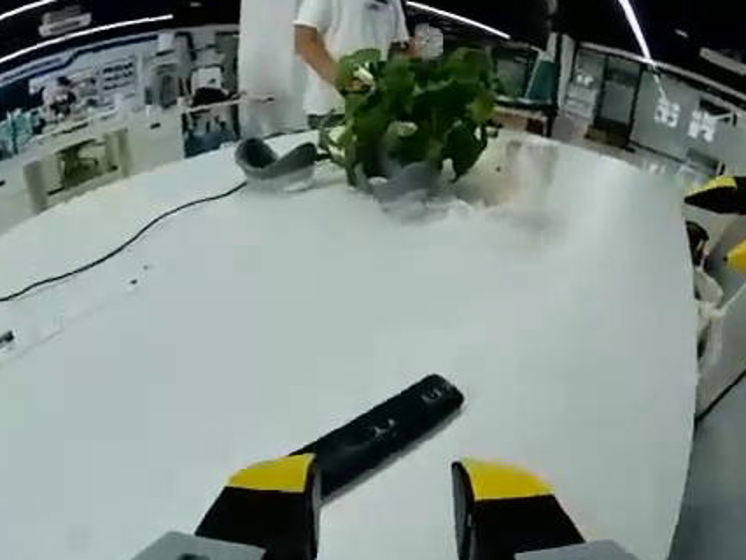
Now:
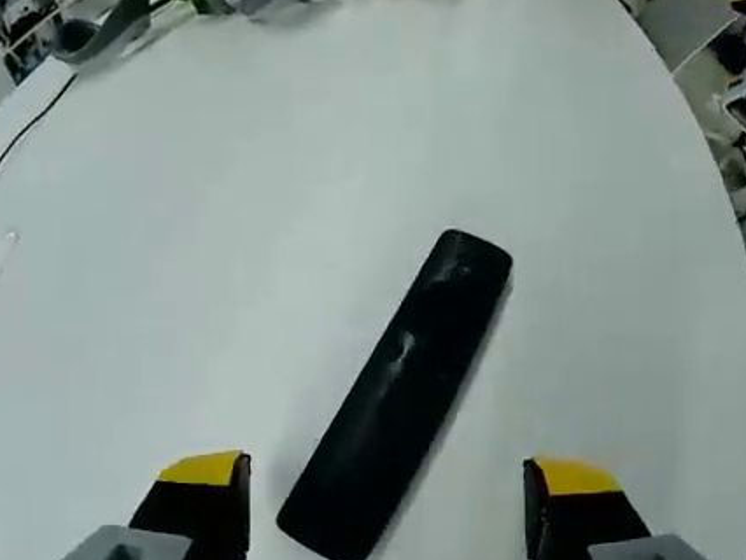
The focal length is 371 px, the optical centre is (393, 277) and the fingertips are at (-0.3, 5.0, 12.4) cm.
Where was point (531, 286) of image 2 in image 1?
[478, 419]
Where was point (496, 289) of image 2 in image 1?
[444, 413]
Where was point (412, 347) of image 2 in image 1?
[386, 431]
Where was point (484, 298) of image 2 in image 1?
[438, 410]
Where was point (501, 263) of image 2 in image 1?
[455, 399]
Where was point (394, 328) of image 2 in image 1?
[370, 417]
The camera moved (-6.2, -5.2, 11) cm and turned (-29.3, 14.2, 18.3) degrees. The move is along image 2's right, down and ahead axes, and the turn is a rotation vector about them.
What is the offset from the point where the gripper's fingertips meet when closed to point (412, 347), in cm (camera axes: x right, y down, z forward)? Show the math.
Match in image 1: (386, 431)
Lens distortion: too large to triangulate
Depth by eye ≈ 14.3 cm
Right of the camera = (x - centre x) × depth / focal length = (412 - 393) × 14.3 / 371 = 0.7 cm
Down from the camera = (y - centre y) × depth / focal length = (347 - 277) × 14.3 / 371 = 2.7 cm
From the fingertips = (right, down, depth) - fingertips = (0.7, 2.7, 14.3) - (-0.3, 5.0, 12.4) = (1.0, -2.3, 1.9) cm
Between the fingers? no
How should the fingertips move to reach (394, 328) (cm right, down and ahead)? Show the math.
Match in image 1: (370, 417)
Lens distortion: too large to triangulate
Depth by eye ≈ 14.9 cm
Right of the camera = (x - centre x) × depth / focal length = (394 - 393) × 14.9 / 371 = 0.0 cm
Down from the camera = (y - centre y) × depth / focal length = (328 - 277) × 14.9 / 371 = 2.0 cm
From the fingertips = (right, down, depth) - fingertips = (0.0, 2.0, 14.9) - (-0.3, 5.0, 12.4) = (0.3, -3.0, 2.5) cm
Between the fingers? no
